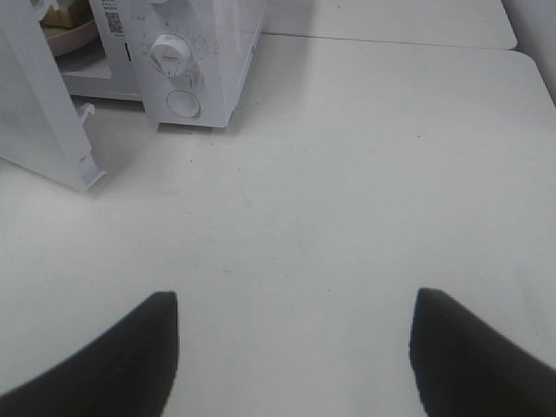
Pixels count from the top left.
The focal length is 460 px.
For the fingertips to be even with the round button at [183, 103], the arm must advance 0.414 meters.
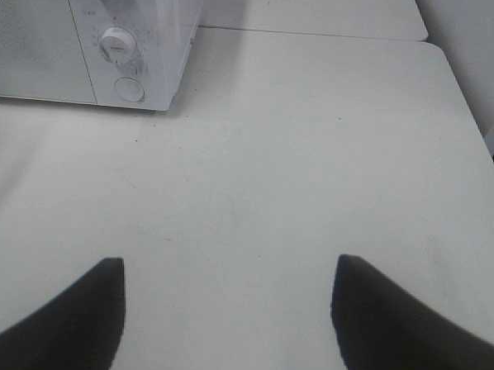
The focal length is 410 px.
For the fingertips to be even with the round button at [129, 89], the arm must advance 0.415 meters.
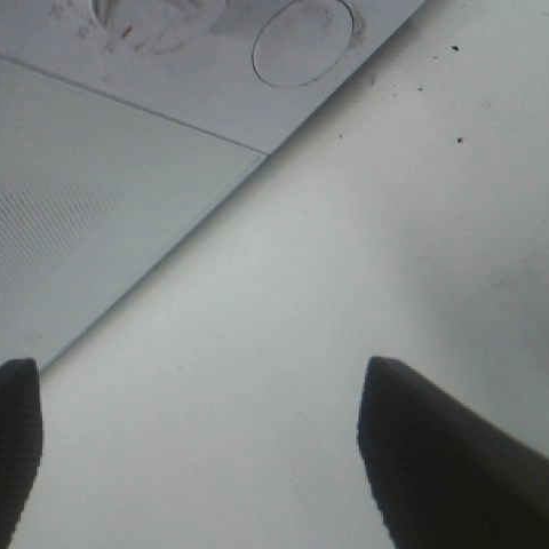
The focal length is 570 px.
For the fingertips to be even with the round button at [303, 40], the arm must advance 0.103 meters.
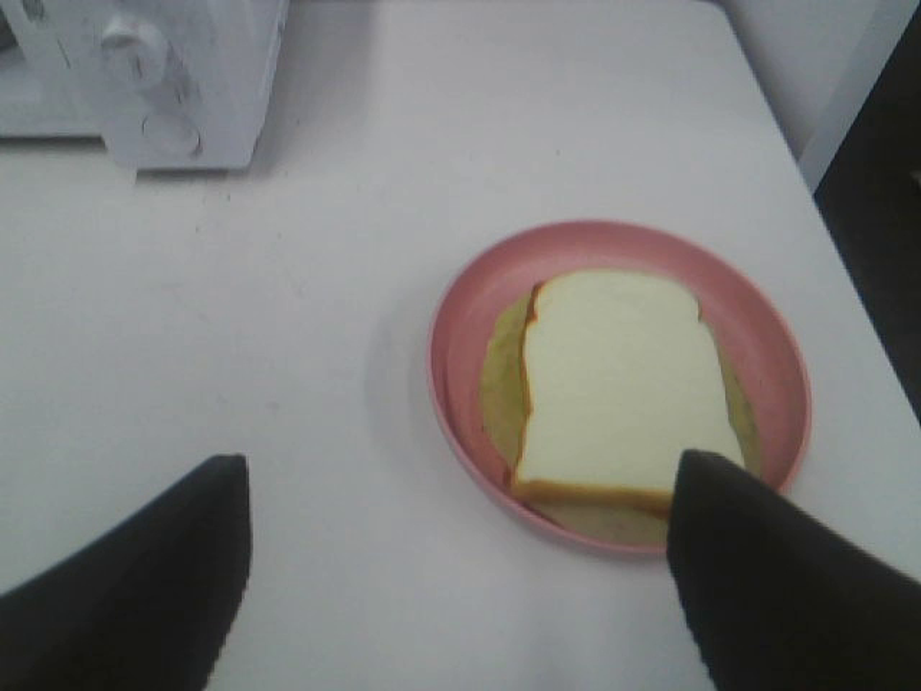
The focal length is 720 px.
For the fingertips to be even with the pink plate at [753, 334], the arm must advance 0.284 meters.
